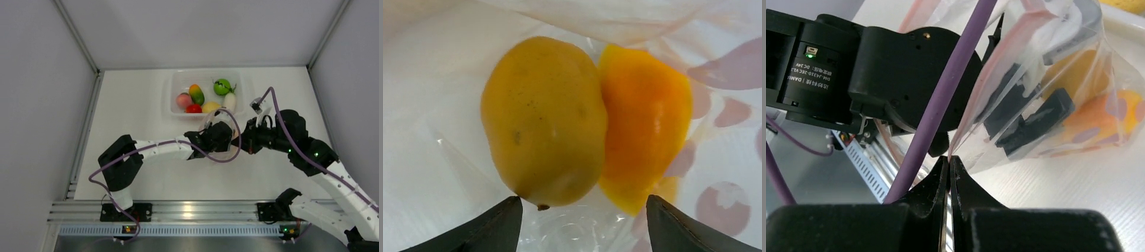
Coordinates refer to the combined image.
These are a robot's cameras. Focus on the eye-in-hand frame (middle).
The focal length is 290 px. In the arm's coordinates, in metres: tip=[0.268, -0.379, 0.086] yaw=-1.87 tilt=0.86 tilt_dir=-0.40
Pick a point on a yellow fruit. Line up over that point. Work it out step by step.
Yellow fruit: pixel (544, 122)
Where the gripper would land: (574, 189)
Gap right in the picture: about -0.019 m
Gap up in the picture: about 0.039 m
Picture right, in the arm's axes = (cos(yaw), sin(yaw)) = (cos(-1.87), sin(-1.87)) = (-0.295, -0.956)
Picture up, in the arm's axes = (-sin(yaw), cos(yaw)) = (0.956, -0.295)
Move = gap right * picture right + gap up * picture up = -0.019 * (-0.295, -0.956) + 0.039 * (0.956, -0.295) = (0.043, 0.007) m
Goal = tip + move = (0.268, -0.379) + (0.043, 0.007) = (0.311, -0.372) m
Distance to move = sqrt(0.043^2 + 0.007^2) = 0.044 m
Lined up to begin with (within 0.02 m)? 0.044 >= 0.02, so no
